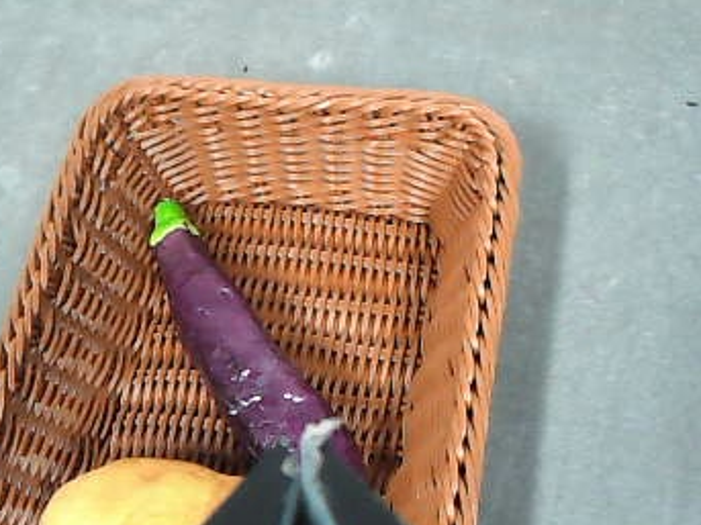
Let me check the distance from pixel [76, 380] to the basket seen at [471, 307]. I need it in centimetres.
~16.7 centimetres.

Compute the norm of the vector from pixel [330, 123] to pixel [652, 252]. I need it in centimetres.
~15.5 centimetres.

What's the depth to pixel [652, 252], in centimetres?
~41.8 centimetres.

